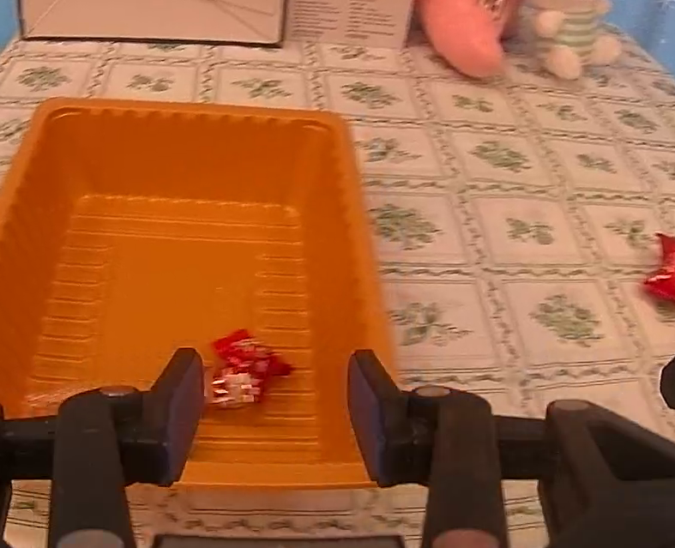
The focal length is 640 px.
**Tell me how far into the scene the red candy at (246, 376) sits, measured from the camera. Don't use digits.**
thirty-two centimetres

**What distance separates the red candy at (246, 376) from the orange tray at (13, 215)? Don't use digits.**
sixteen centimetres

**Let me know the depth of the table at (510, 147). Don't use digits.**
fifty-six centimetres

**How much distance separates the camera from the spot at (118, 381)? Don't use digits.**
thirty-four centimetres

